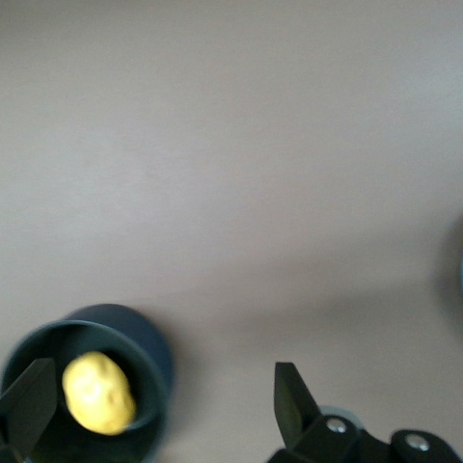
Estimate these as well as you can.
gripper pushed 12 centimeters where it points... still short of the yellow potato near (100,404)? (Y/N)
Y
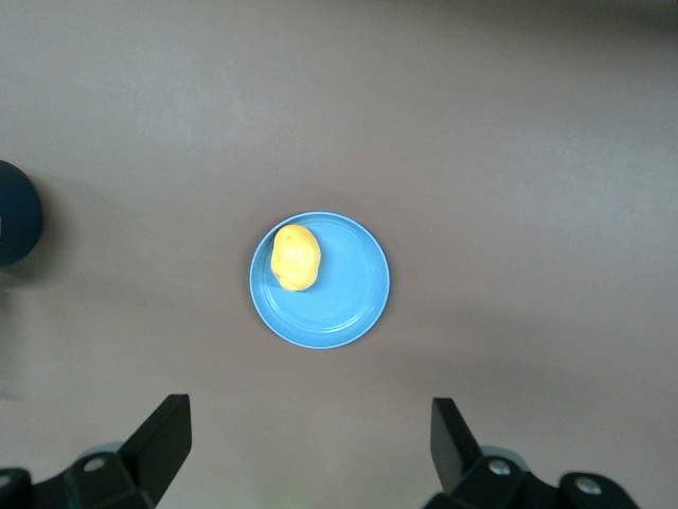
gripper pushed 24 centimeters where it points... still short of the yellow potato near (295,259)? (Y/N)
Y
